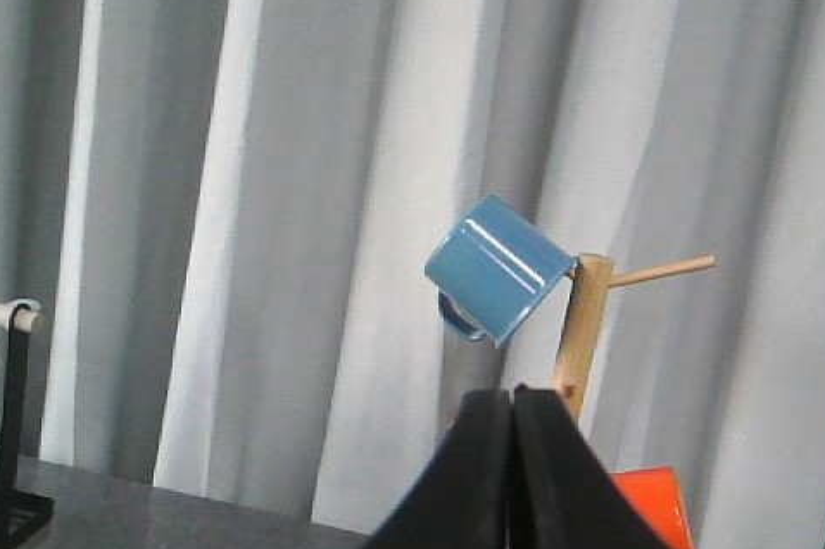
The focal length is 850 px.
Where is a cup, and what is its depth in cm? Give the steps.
Position in the image: (492, 266)
Endpoints: (449, 233), (532, 309)
Apparent size = √((532 - 449)² + (309 - 233)²) = 113 px
Physical size ≈ 6.7 cm
Distance from the camera = focal length × physical size / apparent size = 850 × 6.7 / 113 = 50.4 cm
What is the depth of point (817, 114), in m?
0.607
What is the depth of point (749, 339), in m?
0.648
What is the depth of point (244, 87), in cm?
62.2
